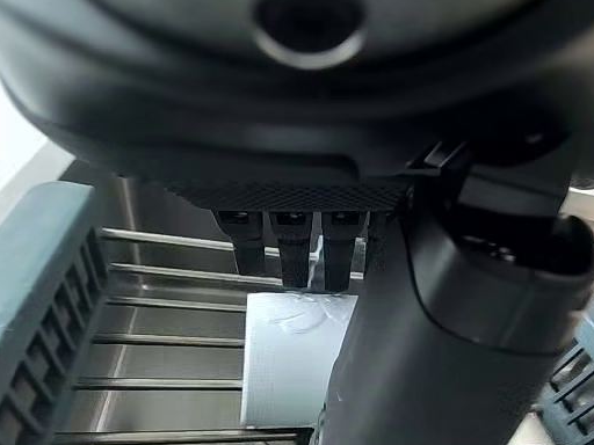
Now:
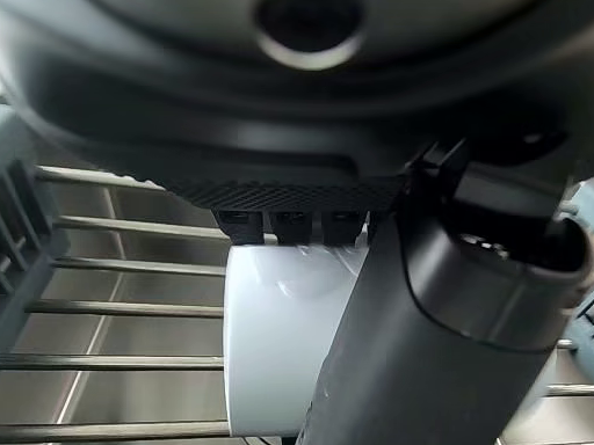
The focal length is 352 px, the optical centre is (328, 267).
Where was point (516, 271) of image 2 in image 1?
on the gripper
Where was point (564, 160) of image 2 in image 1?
on the gripper
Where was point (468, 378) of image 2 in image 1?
on the gripper
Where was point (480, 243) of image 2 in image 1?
on the gripper
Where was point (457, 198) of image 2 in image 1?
on the gripper
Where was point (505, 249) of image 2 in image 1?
on the gripper
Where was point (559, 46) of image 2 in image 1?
on the gripper
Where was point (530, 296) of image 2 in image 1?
on the gripper
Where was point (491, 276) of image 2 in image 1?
on the gripper
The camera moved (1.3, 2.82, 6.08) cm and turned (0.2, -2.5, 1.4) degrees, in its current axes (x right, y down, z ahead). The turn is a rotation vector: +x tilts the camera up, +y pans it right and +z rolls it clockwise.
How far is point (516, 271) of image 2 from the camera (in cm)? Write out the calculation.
In image 1: it moves with the camera, so can't triangulate
Estimated depth: about 6.3 cm
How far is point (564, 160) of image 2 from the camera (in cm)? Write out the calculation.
In image 1: it moves with the camera, so can't triangulate
Estimated depth: about 6.1 cm
